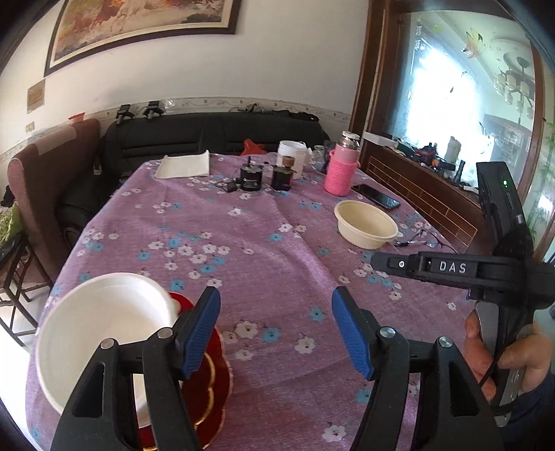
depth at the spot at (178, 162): 65.5 cm.
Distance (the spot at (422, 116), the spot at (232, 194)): 150.7 cm.
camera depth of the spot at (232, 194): 52.3 cm.
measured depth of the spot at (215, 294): 11.0 cm.
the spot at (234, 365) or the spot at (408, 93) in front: The spot at (234, 365).
